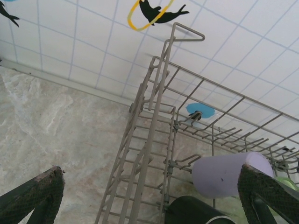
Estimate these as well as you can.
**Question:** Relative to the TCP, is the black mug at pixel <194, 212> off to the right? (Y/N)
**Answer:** Y

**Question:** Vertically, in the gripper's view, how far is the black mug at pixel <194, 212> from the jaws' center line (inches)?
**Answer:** Down by 7.5 inches

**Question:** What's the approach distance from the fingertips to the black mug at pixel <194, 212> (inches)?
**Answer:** About 4.2 inches

